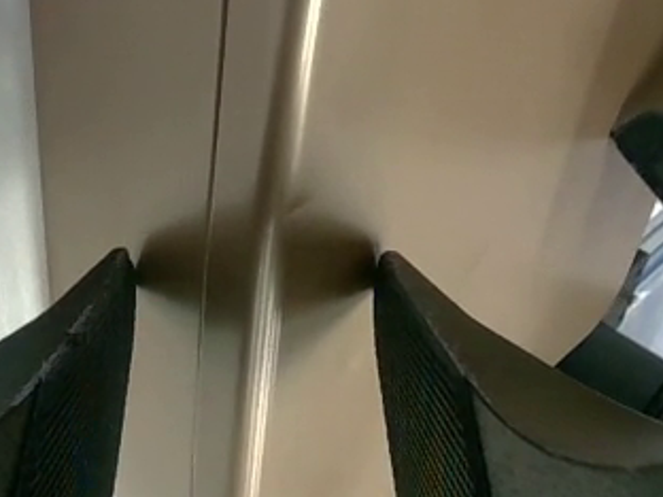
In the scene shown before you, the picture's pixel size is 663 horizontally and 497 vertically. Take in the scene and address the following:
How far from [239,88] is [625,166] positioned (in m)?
0.154

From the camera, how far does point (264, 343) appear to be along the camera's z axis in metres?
0.131

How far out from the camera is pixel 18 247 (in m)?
0.169

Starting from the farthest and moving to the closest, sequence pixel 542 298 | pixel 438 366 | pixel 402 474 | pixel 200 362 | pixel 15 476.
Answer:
pixel 542 298, pixel 200 362, pixel 402 474, pixel 438 366, pixel 15 476

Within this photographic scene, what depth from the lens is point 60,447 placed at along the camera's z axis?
3.62 inches

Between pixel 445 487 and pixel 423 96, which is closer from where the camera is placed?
pixel 445 487

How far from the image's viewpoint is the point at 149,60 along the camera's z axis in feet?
0.396

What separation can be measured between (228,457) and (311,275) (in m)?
0.040

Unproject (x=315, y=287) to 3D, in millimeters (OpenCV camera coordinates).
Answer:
(-3, 6, 133)

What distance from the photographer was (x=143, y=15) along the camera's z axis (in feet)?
0.387

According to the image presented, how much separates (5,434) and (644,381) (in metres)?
0.453

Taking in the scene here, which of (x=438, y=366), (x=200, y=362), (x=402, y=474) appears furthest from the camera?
(x=200, y=362)

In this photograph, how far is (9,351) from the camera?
96 millimetres

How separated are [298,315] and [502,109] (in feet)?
0.182

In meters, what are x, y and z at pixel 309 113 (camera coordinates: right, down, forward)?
(-0.003, -0.018, 0.109)

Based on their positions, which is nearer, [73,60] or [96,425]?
[96,425]

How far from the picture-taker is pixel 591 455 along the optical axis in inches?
2.52

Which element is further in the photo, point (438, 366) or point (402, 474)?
point (402, 474)

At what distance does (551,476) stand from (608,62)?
141 mm

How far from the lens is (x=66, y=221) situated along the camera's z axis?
0.527 ft

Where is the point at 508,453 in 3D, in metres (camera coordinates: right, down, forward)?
(0.014, 0.017, 0.072)

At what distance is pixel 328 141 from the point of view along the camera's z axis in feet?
0.380

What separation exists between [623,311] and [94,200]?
0.522 meters
